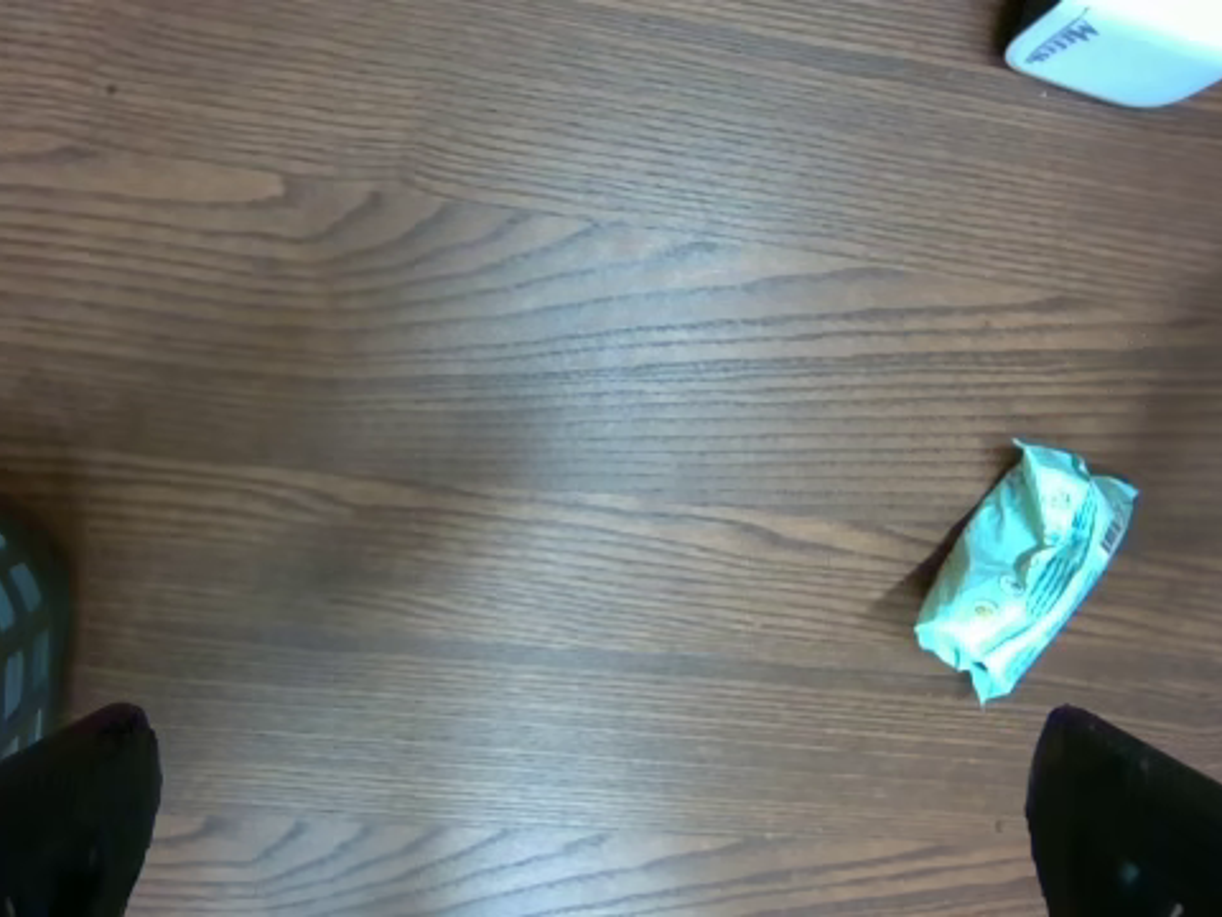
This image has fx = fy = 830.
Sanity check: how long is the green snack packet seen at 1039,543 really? I'd say 0.113m.
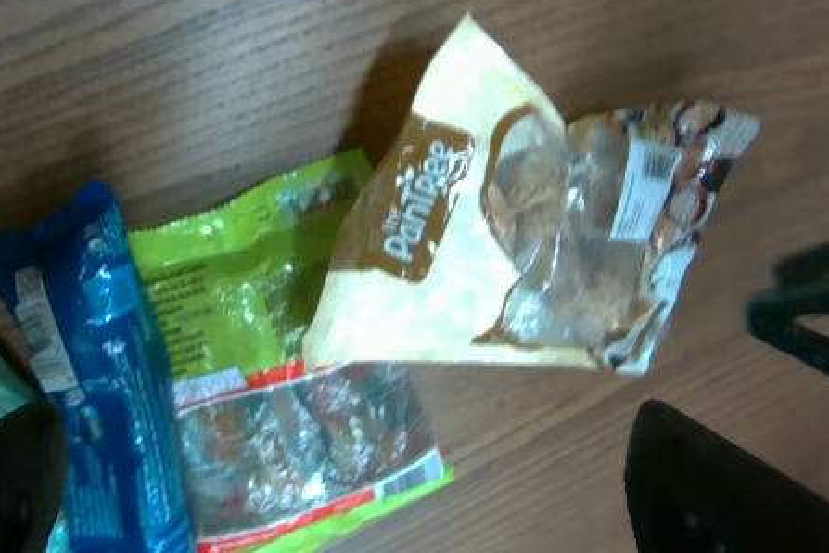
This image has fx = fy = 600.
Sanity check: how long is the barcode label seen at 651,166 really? I'd say 0.049m.
